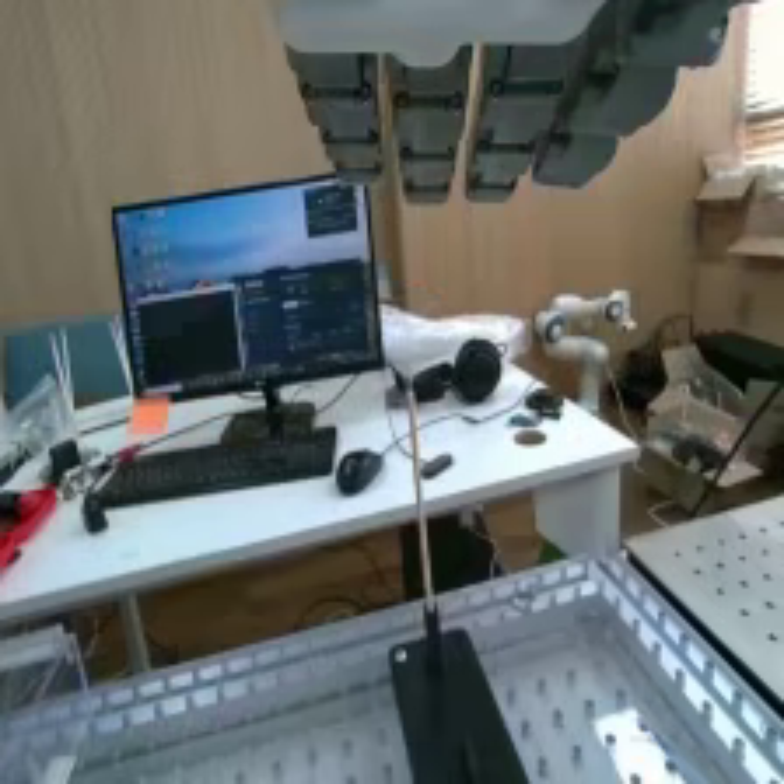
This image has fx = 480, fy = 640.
> The length of the monitor is what in millimeters? Roughly is fine. Don't use digits.
Five hundred thirty-five millimetres
